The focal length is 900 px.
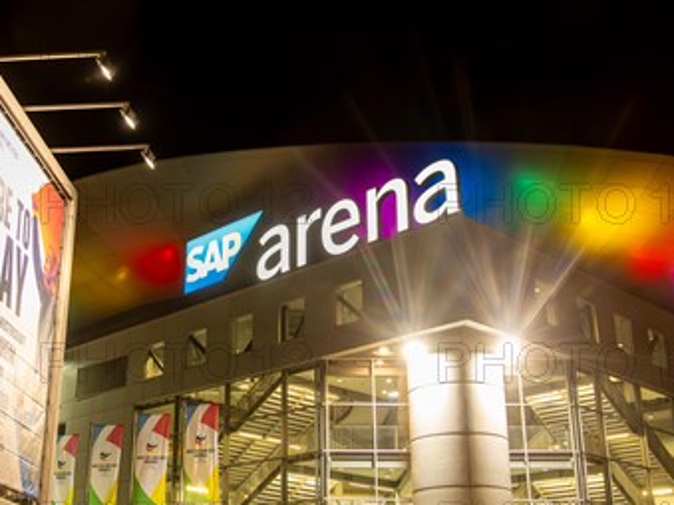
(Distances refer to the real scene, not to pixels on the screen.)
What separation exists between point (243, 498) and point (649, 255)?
2025 centimetres

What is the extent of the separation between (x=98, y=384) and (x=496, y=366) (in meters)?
19.6

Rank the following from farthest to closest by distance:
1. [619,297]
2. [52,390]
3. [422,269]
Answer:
[619,297], [422,269], [52,390]

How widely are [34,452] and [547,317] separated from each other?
877 inches

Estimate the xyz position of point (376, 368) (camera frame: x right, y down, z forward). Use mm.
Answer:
(1379, 4133, 32200)

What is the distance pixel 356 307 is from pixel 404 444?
5.39 meters

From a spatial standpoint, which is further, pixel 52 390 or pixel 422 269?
pixel 422 269

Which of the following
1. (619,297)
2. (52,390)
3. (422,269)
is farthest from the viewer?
(619,297)

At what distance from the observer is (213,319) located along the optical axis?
35961 millimetres

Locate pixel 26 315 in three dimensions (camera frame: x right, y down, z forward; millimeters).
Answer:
(-4141, 839, 11629)

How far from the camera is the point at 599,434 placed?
107 feet

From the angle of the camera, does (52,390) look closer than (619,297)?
Yes

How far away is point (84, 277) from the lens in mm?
43322

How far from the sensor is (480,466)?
27.2 metres

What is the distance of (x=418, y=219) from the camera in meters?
31.3

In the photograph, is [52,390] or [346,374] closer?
[52,390]

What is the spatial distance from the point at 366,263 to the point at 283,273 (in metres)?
4.24

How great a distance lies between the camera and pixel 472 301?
2841cm

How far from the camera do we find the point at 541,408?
34.5m

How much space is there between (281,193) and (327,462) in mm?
12612

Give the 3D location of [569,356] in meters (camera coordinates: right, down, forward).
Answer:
(7.99, 3.63, 32.22)

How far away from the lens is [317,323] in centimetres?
3230

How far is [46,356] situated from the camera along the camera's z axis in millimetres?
12292
